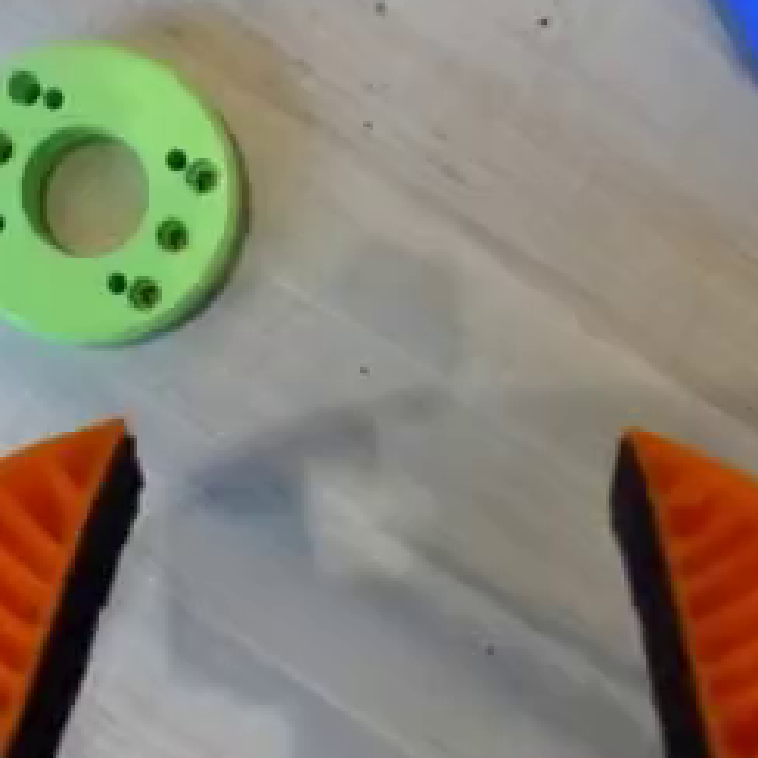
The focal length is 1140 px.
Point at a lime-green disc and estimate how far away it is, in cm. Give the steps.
Position in the image: (79, 94)
Endpoints: (93, 45), (93, 343)
Size in pixels = 343 - 45 = 298 px
Actual size ≈ 8.7 cm
Depth = focal length * actual size / size in pixels = 1140 * 8.7 / 298 = 33.3 cm
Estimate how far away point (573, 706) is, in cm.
35.8
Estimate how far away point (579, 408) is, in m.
0.35
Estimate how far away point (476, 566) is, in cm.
35.6
